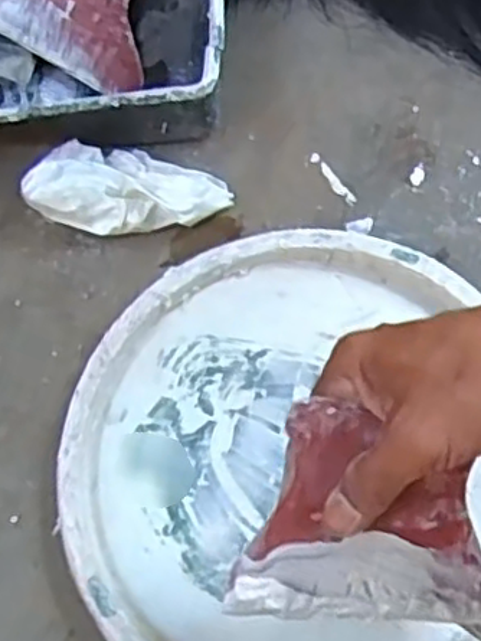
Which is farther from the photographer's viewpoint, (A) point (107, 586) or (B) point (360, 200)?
(B) point (360, 200)

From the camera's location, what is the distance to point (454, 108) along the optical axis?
626mm

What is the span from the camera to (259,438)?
54.6 centimetres

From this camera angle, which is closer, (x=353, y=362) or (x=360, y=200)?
(x=353, y=362)

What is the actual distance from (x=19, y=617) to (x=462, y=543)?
27.2 centimetres

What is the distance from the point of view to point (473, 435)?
0.33 m

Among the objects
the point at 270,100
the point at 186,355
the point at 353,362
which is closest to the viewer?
the point at 353,362

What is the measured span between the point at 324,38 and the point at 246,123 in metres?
0.10

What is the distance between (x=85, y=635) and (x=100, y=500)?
7.6cm

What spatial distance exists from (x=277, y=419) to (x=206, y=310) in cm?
8.7

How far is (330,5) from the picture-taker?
2.184 feet

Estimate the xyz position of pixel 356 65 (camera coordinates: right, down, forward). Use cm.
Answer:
(8.8, -19.3, 64.9)

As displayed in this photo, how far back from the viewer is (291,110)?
2.099 ft

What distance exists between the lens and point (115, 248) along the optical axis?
606mm

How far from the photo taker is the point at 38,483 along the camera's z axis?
55.1 centimetres

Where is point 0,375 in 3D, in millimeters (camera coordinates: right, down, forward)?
(-156, 35, 579)

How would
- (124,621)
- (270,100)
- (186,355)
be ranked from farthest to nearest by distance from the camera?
1. (270,100)
2. (186,355)
3. (124,621)

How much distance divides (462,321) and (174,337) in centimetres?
26.4

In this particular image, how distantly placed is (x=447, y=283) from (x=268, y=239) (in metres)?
0.12

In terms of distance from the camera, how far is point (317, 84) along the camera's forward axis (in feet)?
2.12

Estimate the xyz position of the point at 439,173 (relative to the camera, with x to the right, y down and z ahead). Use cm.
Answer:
(14.1, -10.4, 60.5)

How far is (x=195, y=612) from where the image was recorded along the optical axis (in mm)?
510

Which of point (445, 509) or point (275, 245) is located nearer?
point (445, 509)
